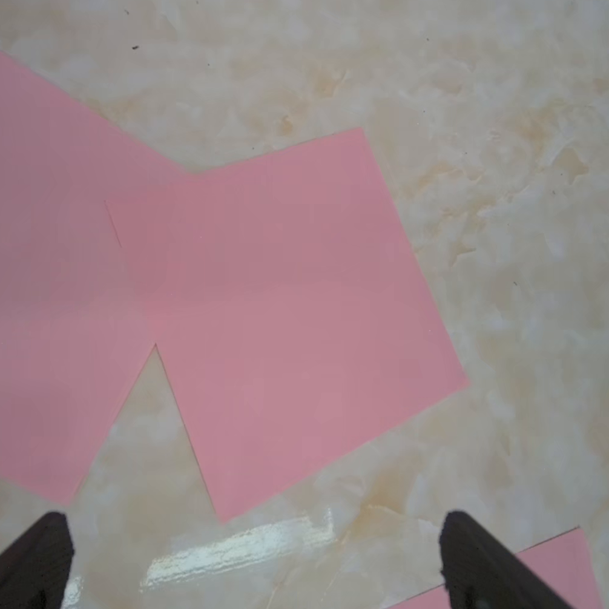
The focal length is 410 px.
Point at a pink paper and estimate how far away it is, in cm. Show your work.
Location: (306, 349)
Endpoints: (239, 162), (343, 454)
Apparent size = √((343 − 239)² + (454 − 162)²) = 310 px
True size ≈ 18.7 cm
Distance from the camera = focal length × true size ÷ apparent size = 410 × 18.7 ÷ 310 = 24.7 cm
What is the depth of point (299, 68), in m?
0.296
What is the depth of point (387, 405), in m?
0.265
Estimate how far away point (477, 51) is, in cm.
34.7
